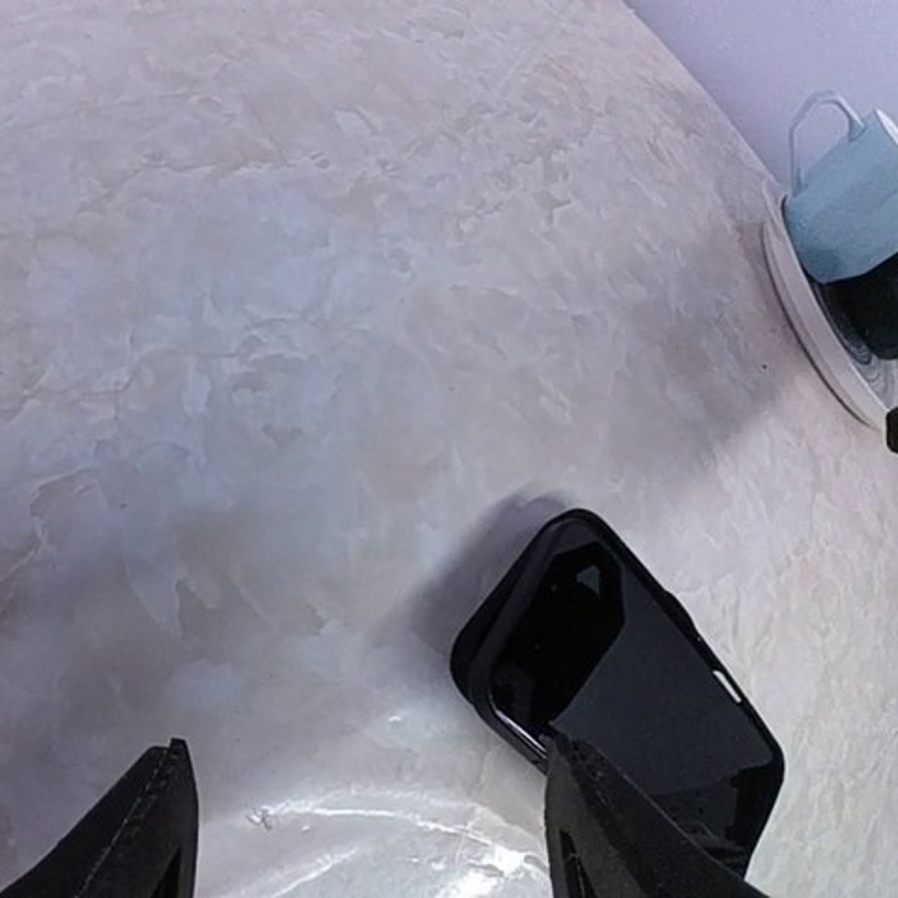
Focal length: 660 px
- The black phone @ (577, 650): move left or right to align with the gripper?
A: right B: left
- B
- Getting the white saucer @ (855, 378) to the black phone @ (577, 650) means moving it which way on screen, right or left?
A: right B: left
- B
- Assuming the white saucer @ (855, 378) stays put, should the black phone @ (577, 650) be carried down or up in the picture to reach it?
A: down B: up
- B
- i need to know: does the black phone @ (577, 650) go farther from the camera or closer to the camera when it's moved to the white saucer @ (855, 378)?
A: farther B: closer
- A
